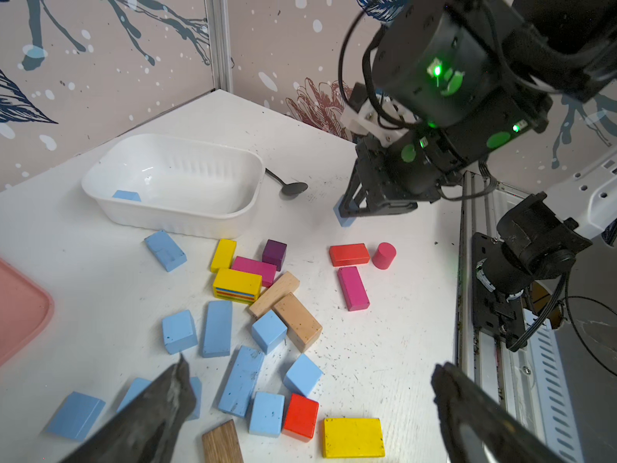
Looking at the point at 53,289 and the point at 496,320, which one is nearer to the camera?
the point at 53,289

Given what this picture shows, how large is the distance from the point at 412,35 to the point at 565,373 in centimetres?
45.5

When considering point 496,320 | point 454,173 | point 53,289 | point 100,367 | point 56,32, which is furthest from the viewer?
point 56,32

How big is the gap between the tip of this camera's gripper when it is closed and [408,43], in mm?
180

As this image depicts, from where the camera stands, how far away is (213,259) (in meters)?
0.39

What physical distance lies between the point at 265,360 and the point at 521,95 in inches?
13.01

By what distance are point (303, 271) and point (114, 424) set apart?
1.096 ft

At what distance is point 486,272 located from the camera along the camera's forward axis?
41.5 centimetres

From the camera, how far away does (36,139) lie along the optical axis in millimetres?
448

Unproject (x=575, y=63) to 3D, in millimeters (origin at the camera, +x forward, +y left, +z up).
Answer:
(146, -154, 90)

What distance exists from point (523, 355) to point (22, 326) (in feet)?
2.05

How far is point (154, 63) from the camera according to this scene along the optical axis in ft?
1.93

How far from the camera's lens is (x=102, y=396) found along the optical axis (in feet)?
0.88

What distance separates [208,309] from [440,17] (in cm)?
33.5

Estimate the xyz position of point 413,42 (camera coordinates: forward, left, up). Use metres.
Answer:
(0.154, -0.063, 0.106)

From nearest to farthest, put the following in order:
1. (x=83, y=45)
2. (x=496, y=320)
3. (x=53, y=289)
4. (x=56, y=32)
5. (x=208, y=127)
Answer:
(x=53, y=289), (x=496, y=320), (x=56, y=32), (x=83, y=45), (x=208, y=127)

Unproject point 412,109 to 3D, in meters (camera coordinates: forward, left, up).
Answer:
(0.176, -0.072, 0.078)

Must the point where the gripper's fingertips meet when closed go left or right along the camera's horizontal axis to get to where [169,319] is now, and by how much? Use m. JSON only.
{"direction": "left", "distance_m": 0.157}

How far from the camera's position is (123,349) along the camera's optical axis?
297 millimetres

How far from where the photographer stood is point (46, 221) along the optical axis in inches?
15.18

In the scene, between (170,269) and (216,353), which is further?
(170,269)

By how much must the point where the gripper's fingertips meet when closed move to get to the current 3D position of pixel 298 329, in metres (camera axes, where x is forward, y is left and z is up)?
(0.213, 0.013, -0.060)

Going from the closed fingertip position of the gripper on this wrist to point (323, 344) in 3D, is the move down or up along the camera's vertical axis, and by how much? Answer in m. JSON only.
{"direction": "down", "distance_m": 0.086}

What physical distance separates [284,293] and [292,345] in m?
0.06

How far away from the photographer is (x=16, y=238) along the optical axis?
36.2 centimetres

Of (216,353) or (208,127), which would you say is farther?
(208,127)

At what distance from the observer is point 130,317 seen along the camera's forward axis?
0.32 metres
